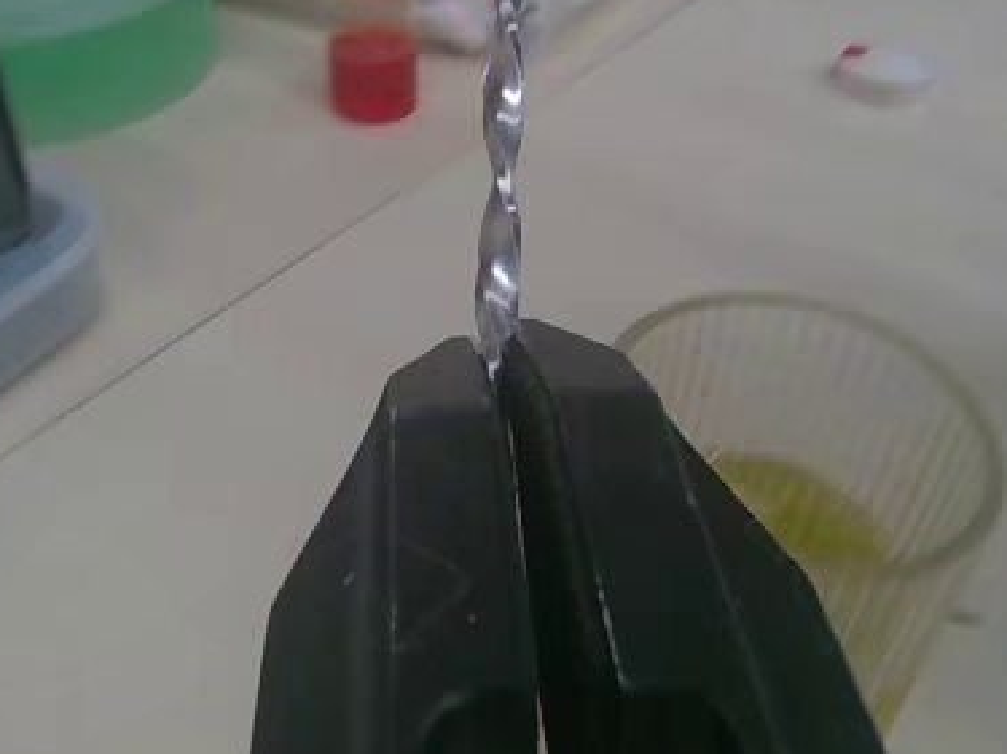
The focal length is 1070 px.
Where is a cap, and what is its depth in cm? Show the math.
Pixel: (374, 60)
Endpoints: (373, 28), (373, 122)
Apparent size = 122 - 28 = 94 px
Actual size ≈ 3.8 cm
Distance = focal length · actual size / apparent size = 1070 · 3.8 / 94 = 43.3 cm
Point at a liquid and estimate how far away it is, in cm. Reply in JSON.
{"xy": [122, 52], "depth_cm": 42.7}
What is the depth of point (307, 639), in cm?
6.2
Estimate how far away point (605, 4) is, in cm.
53.2
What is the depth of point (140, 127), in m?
0.45
